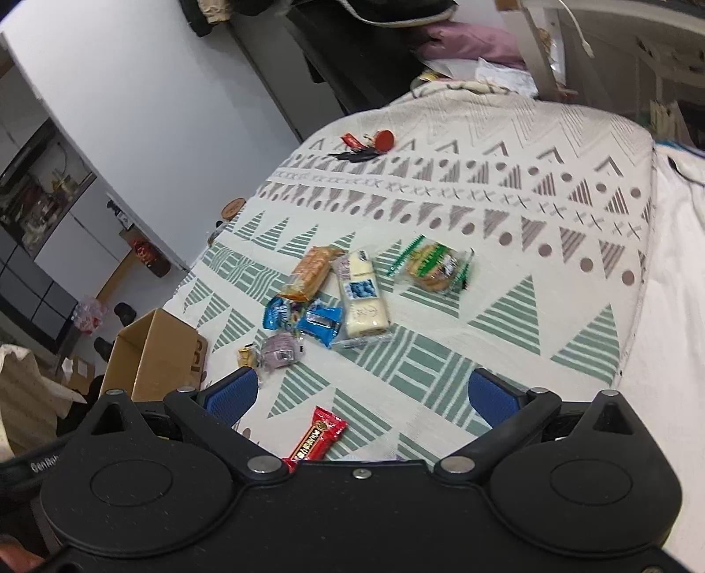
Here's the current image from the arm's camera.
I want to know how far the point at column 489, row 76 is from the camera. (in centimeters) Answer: Approx. 54.9 centimeters
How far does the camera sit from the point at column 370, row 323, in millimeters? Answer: Approx. 309 millimeters
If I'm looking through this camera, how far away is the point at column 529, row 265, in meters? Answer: Approx. 0.289 meters
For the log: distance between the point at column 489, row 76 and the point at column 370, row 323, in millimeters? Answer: Approx. 597 millimeters
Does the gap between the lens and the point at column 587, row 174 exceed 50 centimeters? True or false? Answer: False
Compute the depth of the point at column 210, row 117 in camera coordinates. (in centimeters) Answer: Approx. 128.7 centimeters
